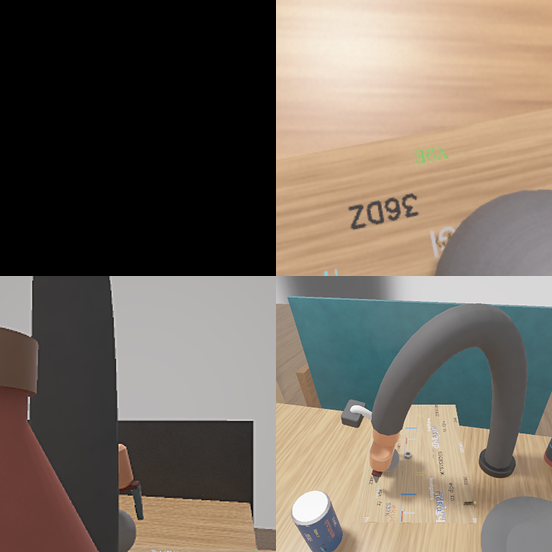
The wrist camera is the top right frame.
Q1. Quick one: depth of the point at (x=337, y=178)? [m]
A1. approx. 0.21 m

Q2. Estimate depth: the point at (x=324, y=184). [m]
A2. approx. 0.21 m

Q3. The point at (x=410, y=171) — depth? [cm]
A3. approx. 21 cm

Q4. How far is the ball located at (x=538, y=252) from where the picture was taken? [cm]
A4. approx. 15 cm

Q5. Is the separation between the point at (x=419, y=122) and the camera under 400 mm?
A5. yes

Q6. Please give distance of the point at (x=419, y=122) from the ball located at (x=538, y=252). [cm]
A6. approx. 8 cm

